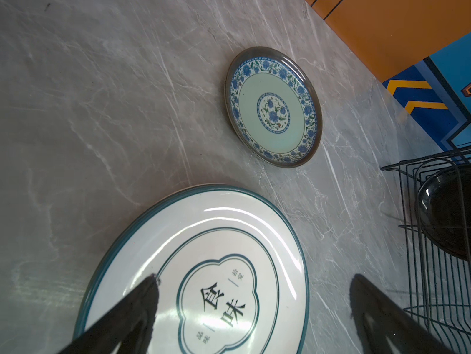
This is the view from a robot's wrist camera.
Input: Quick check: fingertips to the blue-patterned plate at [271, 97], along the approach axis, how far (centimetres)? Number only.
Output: 22.5
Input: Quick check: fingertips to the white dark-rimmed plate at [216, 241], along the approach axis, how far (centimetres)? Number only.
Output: 6.9
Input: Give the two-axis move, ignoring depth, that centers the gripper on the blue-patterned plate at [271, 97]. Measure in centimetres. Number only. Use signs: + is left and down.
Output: -2.5, -5.3
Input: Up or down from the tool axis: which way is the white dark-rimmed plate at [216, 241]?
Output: down
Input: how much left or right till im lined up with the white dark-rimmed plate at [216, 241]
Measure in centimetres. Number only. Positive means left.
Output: 3.3
